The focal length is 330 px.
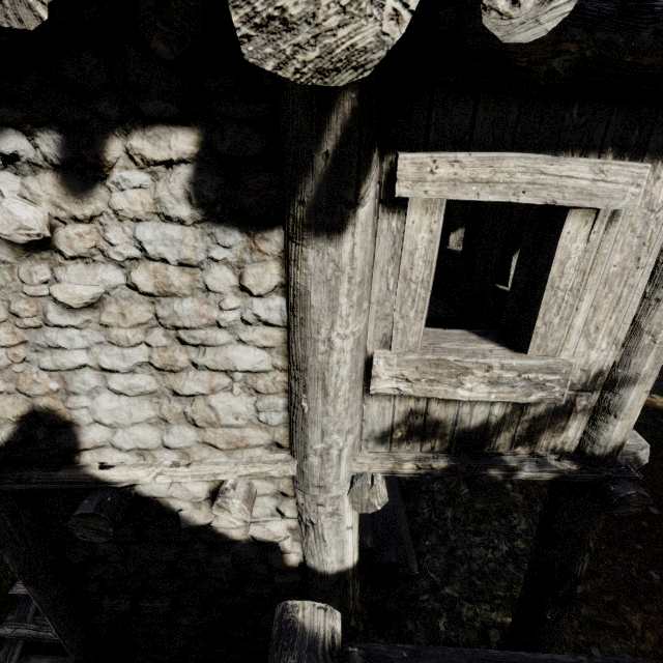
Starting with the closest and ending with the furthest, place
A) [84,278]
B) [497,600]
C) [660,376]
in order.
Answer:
[84,278]
[497,600]
[660,376]

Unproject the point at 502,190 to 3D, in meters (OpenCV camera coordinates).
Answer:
(0.94, -0.78, 1.82)

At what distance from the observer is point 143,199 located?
1.87 meters

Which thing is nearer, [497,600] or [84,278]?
[84,278]

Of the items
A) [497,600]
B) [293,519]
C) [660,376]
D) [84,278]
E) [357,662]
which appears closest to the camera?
[357,662]

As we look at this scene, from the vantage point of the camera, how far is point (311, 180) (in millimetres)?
1647

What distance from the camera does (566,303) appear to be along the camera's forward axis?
212 centimetres

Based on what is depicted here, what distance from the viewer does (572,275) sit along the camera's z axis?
2051mm

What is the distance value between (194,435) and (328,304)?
1487 millimetres

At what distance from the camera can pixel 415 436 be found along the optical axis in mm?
2619

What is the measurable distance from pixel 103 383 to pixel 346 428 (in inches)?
68.3

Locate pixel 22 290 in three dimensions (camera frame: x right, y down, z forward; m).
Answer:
(-1.94, -0.26, 2.08)

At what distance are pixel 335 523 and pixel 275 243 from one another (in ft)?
7.21

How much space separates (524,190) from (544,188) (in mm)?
103

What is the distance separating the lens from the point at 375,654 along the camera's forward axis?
204 cm

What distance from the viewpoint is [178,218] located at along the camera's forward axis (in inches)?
74.7

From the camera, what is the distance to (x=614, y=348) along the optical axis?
7.50ft

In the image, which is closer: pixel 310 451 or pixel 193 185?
pixel 193 185

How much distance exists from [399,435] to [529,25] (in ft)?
7.85

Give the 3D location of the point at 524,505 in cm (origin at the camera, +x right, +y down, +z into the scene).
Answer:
(368, 331, 632)

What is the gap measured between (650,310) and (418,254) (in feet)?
5.06

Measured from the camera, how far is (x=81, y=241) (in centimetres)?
197

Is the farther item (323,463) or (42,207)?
(323,463)
